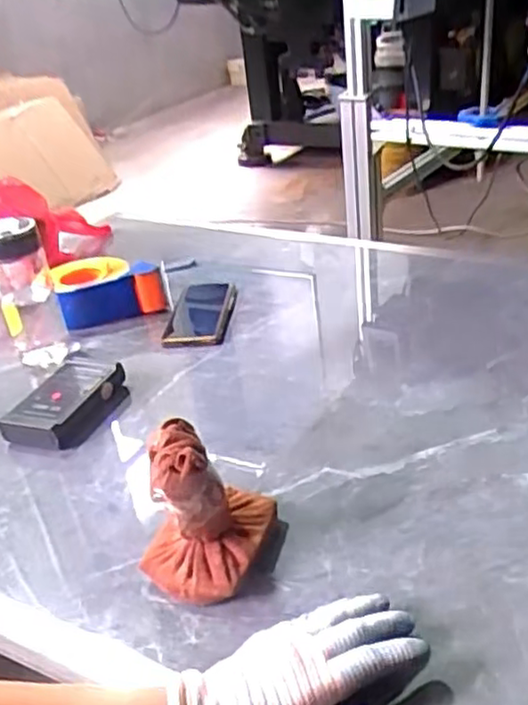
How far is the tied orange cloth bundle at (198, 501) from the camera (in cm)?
55.2
